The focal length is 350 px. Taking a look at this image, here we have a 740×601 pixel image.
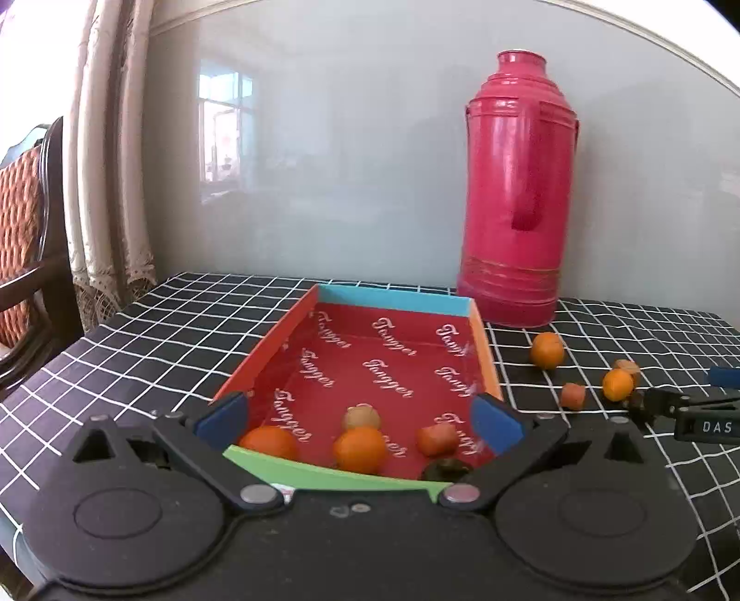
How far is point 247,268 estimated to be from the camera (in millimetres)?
603

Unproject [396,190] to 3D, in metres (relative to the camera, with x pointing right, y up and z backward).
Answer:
(0.054, 0.192, -0.513)

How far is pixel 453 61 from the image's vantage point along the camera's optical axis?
41.7cm

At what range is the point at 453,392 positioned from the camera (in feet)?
0.935

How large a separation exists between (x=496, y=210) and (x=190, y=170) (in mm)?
531

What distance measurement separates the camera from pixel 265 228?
0.570 m

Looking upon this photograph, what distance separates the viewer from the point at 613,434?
72 mm

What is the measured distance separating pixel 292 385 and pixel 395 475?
126 mm

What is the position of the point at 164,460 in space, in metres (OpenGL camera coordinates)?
(-0.054, -0.040, -0.077)

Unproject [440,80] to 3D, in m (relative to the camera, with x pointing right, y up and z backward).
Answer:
(0.121, 0.359, -0.434)

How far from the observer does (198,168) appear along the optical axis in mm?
545

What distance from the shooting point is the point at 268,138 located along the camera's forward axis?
0.511m

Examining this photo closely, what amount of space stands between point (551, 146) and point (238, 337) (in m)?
0.417

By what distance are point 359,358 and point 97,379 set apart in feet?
0.904

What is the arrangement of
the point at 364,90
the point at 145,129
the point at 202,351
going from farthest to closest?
the point at 145,129, the point at 364,90, the point at 202,351

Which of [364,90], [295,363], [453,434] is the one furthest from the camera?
[364,90]

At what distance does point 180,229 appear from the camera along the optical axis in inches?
23.46

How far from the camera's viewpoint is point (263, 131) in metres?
0.507

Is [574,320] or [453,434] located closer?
[453,434]

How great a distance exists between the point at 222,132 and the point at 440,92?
1.233ft

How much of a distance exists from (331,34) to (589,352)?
60.2 centimetres

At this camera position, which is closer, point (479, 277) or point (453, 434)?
point (453, 434)

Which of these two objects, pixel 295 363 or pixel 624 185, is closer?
pixel 295 363
